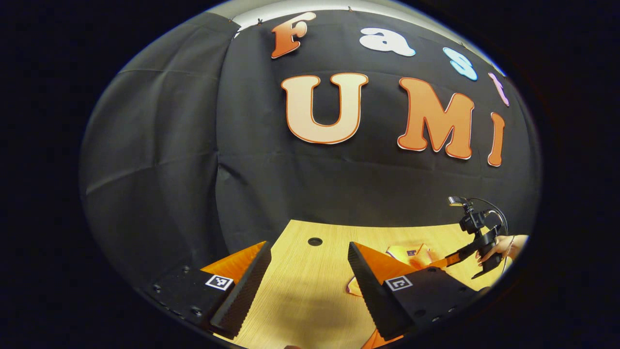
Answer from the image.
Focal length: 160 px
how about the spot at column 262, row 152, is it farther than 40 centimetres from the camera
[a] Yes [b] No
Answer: a
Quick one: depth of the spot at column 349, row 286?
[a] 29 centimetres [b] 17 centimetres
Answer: a
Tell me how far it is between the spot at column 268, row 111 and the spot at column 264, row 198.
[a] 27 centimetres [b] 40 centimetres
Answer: b
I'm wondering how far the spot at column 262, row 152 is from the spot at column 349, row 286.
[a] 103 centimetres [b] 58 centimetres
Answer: b
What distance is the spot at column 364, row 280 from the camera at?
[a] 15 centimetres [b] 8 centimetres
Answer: b
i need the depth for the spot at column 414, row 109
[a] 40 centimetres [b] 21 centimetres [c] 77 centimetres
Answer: a
